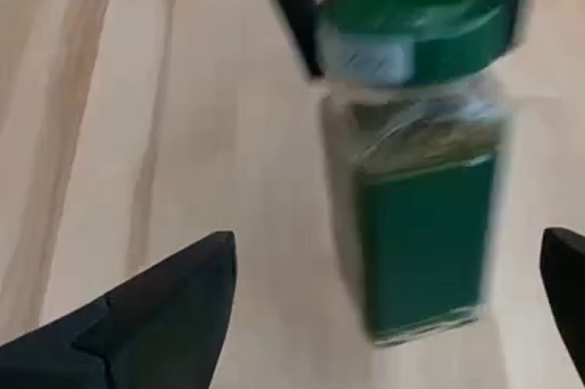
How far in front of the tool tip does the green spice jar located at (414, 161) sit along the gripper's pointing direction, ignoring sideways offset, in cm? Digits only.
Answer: 1.5
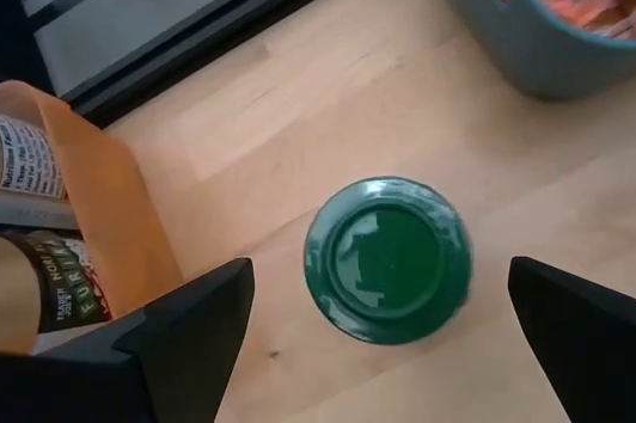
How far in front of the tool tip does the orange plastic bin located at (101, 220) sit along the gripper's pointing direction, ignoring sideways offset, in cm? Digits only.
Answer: 7.1
